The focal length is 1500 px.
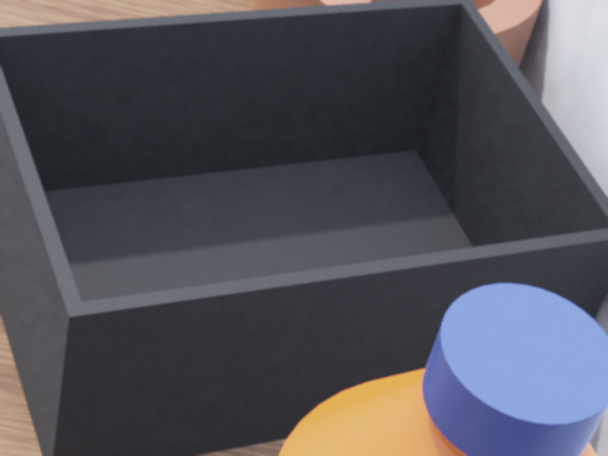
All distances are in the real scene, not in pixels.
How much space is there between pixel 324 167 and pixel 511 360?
27.1cm

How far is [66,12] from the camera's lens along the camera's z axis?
0.547 metres

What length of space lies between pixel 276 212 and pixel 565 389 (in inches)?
10.05

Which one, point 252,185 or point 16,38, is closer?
point 16,38

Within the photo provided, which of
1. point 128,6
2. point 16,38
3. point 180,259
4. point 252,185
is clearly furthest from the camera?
point 128,6

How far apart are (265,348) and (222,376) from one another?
14 millimetres

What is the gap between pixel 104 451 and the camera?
15.67 inches

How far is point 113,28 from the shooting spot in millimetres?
437

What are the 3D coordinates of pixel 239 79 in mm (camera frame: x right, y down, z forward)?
(-20, -47, 469)

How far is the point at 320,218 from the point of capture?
48.9cm

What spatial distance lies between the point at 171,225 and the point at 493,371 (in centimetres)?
24.7

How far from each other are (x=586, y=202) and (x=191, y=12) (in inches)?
7.74

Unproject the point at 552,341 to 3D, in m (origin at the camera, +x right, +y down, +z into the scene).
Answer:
(0.041, 0.019, 0.246)

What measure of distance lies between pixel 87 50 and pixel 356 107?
0.328ft

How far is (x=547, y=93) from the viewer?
1.707 ft

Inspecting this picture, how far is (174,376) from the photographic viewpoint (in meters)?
0.386

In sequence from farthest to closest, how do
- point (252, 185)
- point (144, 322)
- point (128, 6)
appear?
point (128, 6), point (252, 185), point (144, 322)

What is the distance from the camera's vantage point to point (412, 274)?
0.390 m

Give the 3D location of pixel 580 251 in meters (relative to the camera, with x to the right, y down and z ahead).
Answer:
(0.076, 0.006, 0.410)

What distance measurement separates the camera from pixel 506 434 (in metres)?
0.235

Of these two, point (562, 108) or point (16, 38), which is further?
point (562, 108)

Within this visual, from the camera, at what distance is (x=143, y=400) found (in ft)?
1.274

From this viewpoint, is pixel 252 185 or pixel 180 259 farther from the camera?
pixel 252 185
